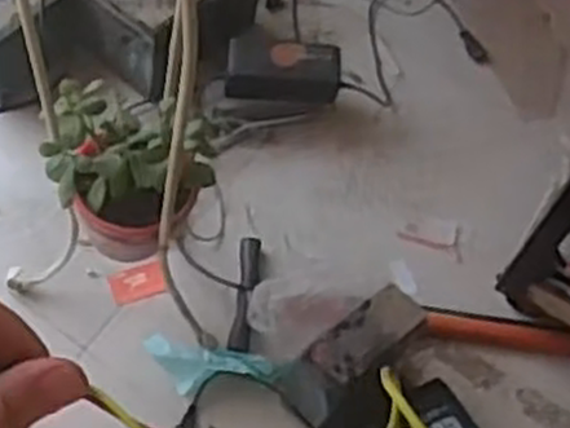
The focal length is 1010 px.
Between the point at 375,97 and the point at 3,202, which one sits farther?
the point at 375,97

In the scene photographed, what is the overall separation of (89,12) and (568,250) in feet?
2.555

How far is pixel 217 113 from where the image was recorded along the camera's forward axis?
156.9 centimetres

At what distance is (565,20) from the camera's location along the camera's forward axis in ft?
5.864

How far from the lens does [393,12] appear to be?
1739mm

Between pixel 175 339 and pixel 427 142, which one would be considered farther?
pixel 427 142

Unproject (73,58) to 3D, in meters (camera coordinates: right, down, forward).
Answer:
(-0.335, -0.246, 1.590)

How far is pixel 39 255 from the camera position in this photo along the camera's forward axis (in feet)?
4.733

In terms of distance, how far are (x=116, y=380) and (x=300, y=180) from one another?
41.8cm

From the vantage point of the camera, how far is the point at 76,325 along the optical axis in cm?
143.7

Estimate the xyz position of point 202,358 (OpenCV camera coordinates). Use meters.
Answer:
(-0.112, 0.197, 1.369)

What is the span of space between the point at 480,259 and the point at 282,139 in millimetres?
346

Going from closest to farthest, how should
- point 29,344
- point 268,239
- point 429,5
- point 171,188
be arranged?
point 29,344 < point 171,188 < point 268,239 < point 429,5

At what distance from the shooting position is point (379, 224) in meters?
1.573

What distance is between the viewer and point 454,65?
1.708 metres

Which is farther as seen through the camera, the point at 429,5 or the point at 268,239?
the point at 429,5

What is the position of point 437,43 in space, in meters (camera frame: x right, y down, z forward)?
(0.243, -0.276, 1.727)

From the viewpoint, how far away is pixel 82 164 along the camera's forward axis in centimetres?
116.3

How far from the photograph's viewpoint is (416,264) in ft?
5.074

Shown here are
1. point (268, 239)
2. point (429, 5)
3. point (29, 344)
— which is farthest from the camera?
point (429, 5)

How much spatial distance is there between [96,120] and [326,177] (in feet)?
1.619

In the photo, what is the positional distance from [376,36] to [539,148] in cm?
31.4

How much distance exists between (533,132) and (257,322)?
56.2cm
